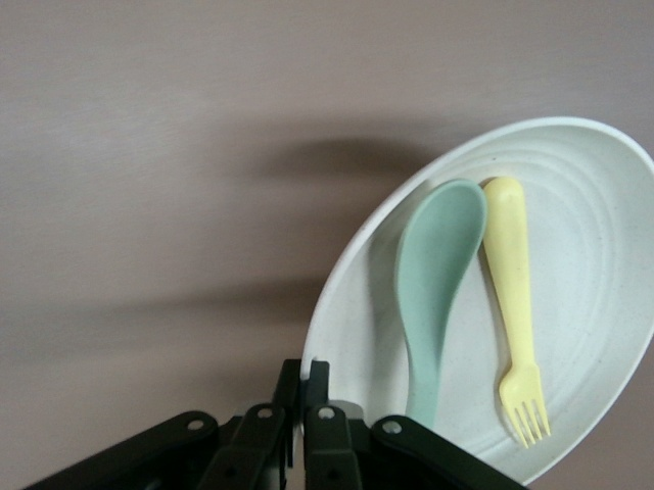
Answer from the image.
Figure out the depth difference between the spot at pixel (x=487, y=316) and the closer spot at pixel (x=453, y=202)
4.6 centimeters.

Find the depth of the plate at (x=603, y=256).
20.0 centimeters.

Would you say the fork at (x=511, y=287) lies more than 10 centimeters from where the camera is? Write 1 for yes and 0 for no.
1

